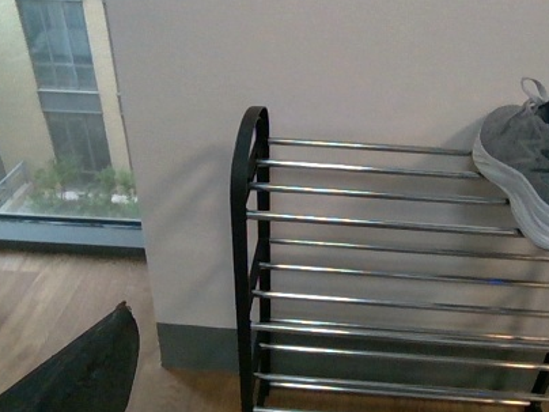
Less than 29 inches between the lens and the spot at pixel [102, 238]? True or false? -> False.
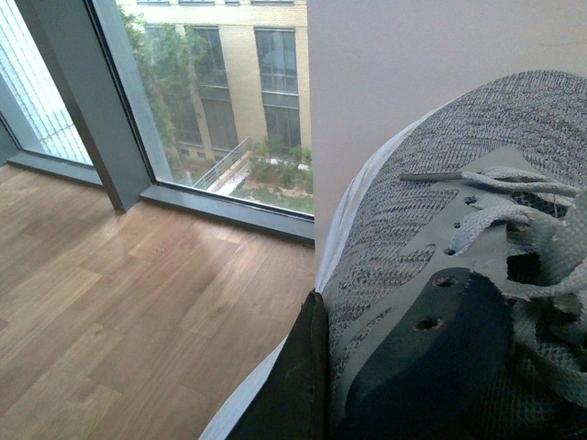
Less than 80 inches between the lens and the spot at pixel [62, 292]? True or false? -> True.
